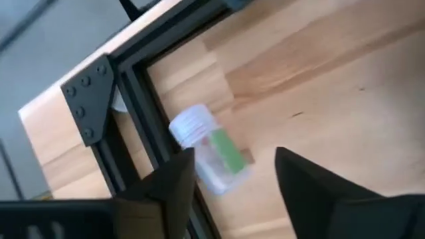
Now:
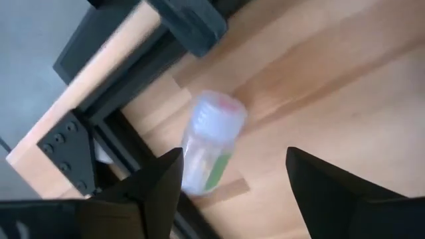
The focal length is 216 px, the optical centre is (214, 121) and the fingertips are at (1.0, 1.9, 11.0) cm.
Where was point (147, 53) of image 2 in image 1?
[192, 4]
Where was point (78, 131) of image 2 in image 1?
[105, 73]
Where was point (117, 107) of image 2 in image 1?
[147, 56]
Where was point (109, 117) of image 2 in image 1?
[137, 65]
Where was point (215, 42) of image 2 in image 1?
[252, 1]
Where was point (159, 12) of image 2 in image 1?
out of view
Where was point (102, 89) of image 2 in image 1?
[136, 40]
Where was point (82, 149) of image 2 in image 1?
[103, 94]
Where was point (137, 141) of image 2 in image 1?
[154, 98]
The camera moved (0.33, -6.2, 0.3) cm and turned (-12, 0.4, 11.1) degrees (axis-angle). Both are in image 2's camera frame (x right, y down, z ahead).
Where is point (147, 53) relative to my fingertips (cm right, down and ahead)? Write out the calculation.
Match in image 1: (192, 4)
Lens distortion: small
Without the rotation = (192, 4) rotated by (12, -0.4, -11.1) degrees = (157, -55)
Shift in y = -55 - 53 = -108 px
Pixels from centre = -55 - 121 = -176 px
Depth = (focal length * move down - pixels from centre * move ahead) / shift = (216 * (-6.2) - (-176) * 0.3) / (-108) = (-1339.2 - (-52.8)) / (-108) = -1286.4 / (-108) = 11.9 cm
Right of the camera = (x - centre x) * depth / focal length = (147 - 214) * 11.9 / 216 = -3.7 cm
Down from the camera = (y - centre y) * depth / focal length = (53 - 121) * 11.9 / 216 = -3.7 cm
From the fingertips = (right, down, depth) - fingertips = (-3.7, -3.7, 11.9) - (1.0, 1.9, 11.0) = (-4.7, -5.6, 0.9) cm
Between the fingers? no
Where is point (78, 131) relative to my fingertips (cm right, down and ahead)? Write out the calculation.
Match in image 1: (105, 73)
Lens distortion: small
Without the rotation = (105, 73) rotated by (12, -0.4, -11.1) degrees = (84, 47)
Shift in y = 47 - 131 = -84 px
Pixels from centre = 47 - 121 = -74 px
Depth = (focal length * move down - pixels from centre * move ahead) / shift = (216 * (-6.2) - (-74) * 0.3) / (-84) = (-1339.2 - (-22.2)) / (-84) = -1317 / (-84) = 15.7 cm
Right of the camera = (x - centre x) * depth / focal length = (78 - 214) * 15.7 / 216 = -9.9 cm
Down from the camera = (y - centre y) * depth / focal length = (131 - 121) * 15.7 / 216 = 0.7 cm
From the fingertips = (right, down, depth) - fingertips = (-9.9, 0.7, 15.7) - (1.0, 1.9, 11.0) = (-10.9, -1.2, 4.7) cm
Between the fingers? no
